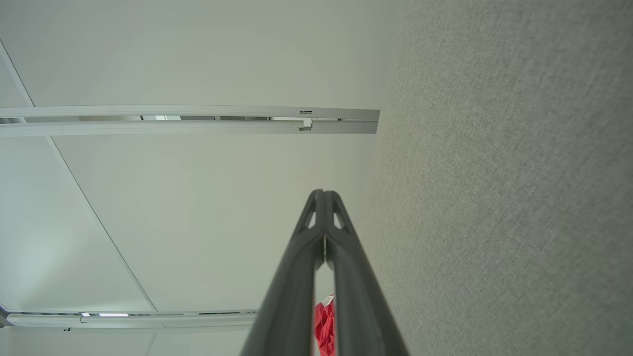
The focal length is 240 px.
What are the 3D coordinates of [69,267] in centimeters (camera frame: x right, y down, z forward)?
(-95.1, 34.9, 89.9)

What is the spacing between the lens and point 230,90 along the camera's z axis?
0.667 meters

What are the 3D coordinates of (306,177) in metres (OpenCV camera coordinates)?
(-0.033, 0.001, 0.807)

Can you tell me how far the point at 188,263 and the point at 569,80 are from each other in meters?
1.097

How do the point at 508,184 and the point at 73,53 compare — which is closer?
the point at 508,184

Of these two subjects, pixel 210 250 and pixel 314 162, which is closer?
pixel 314 162

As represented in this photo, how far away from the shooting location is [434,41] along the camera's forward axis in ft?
0.746

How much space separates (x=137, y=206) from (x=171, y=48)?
51.3cm

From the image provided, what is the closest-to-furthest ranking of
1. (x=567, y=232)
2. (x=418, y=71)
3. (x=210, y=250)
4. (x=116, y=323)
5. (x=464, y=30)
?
(x=567, y=232) → (x=464, y=30) → (x=418, y=71) → (x=210, y=250) → (x=116, y=323)

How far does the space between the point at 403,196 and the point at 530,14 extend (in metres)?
0.197

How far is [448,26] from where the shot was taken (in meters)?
0.206

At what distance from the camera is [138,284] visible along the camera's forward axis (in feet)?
3.206

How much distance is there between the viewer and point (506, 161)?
0.148 metres

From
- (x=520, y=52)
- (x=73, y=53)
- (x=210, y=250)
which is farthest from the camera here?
(x=210, y=250)

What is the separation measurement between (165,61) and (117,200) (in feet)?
1.564

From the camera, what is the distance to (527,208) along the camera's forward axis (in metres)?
0.135

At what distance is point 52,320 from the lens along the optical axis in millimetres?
1024

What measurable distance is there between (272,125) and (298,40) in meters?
0.232

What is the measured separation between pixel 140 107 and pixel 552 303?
2.808 ft

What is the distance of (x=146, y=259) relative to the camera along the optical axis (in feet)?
2.977

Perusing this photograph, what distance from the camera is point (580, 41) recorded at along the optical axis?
10.5cm

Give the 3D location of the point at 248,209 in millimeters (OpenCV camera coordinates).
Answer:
(-231, 112, 838)

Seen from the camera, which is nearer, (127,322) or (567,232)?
(567,232)
